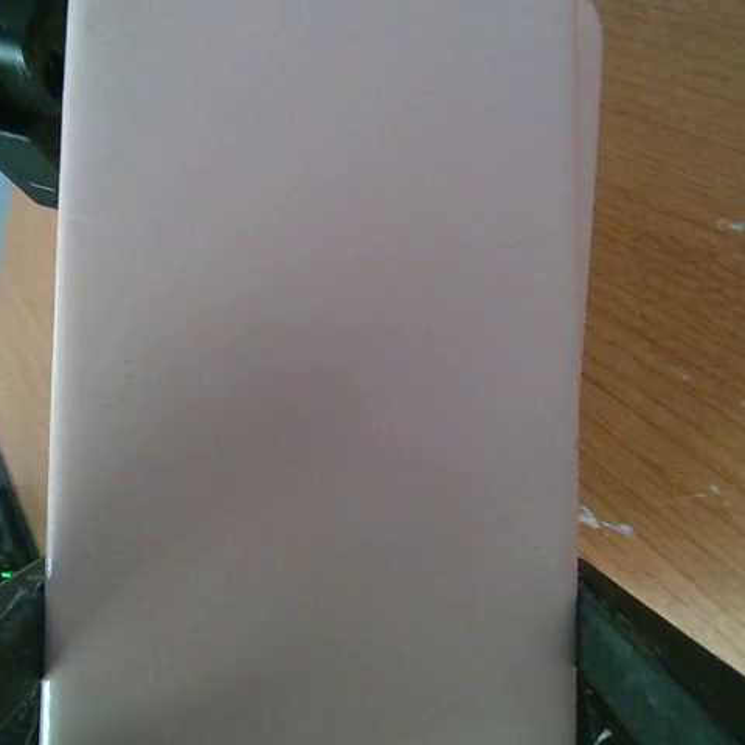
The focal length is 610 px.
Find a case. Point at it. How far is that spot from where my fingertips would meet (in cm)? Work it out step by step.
Where the fingertips would meet: pixel (319, 576), depth ≈ 9.6 cm
Case: pixel (326, 342), depth ≈ 6.7 cm
Ahead = object depth - fingertip depth = 6.7 - 9.6 = -2.9 cm
Right of the fingertips ≈ 0.0 cm
Down from the fingertips ≈ -3.6 cm
Straight-line distance = √(ahead² + right² + down²) = √((-2.9)² + 0.0² + (-3.6)²) = 4.6 cm
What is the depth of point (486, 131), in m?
0.065
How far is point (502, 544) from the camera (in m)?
0.067
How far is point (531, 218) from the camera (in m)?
0.065
